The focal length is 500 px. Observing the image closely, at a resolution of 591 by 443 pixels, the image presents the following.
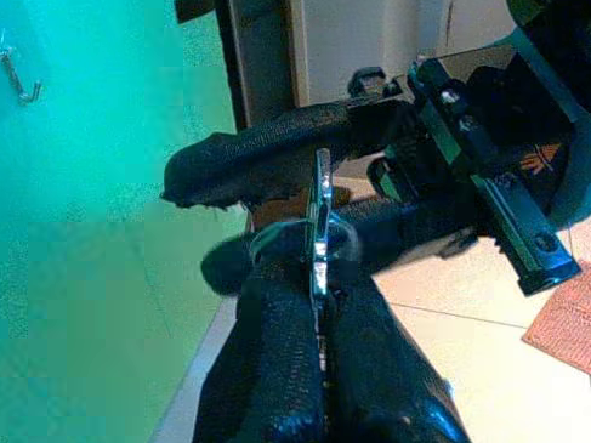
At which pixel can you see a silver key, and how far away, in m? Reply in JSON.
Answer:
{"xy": [319, 210], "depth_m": 0.085}

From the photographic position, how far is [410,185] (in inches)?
6.29

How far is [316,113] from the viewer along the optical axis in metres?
0.150

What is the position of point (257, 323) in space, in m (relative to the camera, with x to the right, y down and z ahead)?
(-0.005, 0.015, 0.070)

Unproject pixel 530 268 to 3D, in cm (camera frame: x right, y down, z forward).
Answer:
(5.8, 1.2, 12.5)

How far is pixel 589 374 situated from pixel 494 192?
1.053 m

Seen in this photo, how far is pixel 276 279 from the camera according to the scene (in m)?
0.080

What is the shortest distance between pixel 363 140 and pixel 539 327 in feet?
3.485

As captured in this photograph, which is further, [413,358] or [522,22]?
[522,22]

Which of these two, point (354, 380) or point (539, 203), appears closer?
point (354, 380)

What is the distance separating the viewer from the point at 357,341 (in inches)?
2.65

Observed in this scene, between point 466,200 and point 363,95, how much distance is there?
4.5 cm

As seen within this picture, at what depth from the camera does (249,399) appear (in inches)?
2.39

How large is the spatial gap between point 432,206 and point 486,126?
26mm

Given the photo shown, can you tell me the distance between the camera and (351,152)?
0.158 metres

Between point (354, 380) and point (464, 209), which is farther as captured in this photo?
point (464, 209)

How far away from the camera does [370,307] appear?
7.4cm

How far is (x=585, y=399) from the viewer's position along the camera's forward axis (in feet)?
3.150
